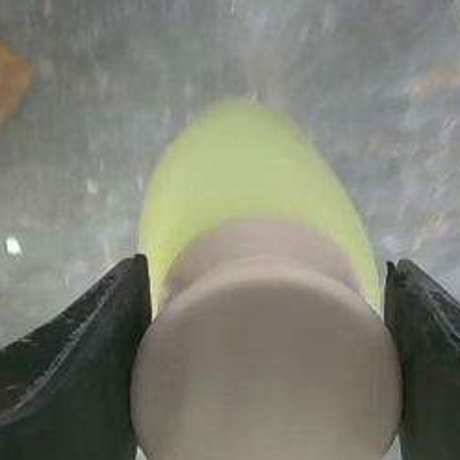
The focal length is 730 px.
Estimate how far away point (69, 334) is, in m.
0.10
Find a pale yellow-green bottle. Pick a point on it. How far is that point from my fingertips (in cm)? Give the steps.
Where the fingertips would meet: at (269, 284), depth: about 14.9 cm
Pale yellow-green bottle: at (268, 375), depth: about 12.1 cm
Forward = object depth - fingertip depth = 12.1 - 14.9 = -2.8 cm
Right of the fingertips: about 0.0 cm
Down from the fingertips: about 1.2 cm
Straight-line distance = sqrt(forward^2 + right^2 + down^2) = sqrt((-2.8)^2 + 0.0^2 + 1.2^2) = 3.0 cm
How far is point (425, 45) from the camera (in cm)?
41.4
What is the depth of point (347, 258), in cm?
14.1
